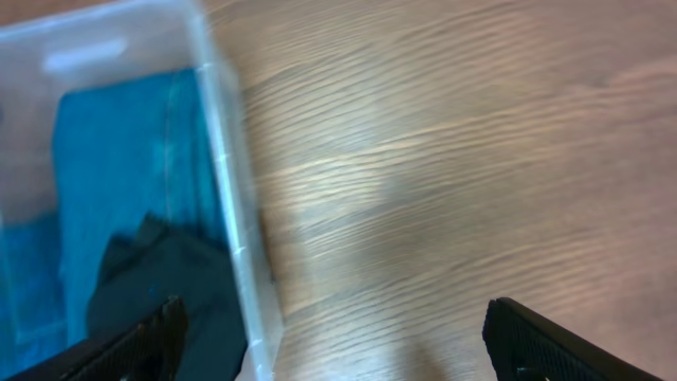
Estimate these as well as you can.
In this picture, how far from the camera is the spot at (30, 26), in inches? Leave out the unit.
12.2
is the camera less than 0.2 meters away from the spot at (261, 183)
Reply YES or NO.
NO
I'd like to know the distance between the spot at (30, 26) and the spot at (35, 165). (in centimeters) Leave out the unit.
19.0
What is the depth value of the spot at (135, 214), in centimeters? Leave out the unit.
36.0
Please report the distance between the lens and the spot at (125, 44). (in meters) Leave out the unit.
0.336
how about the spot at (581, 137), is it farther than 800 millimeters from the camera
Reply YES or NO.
NO
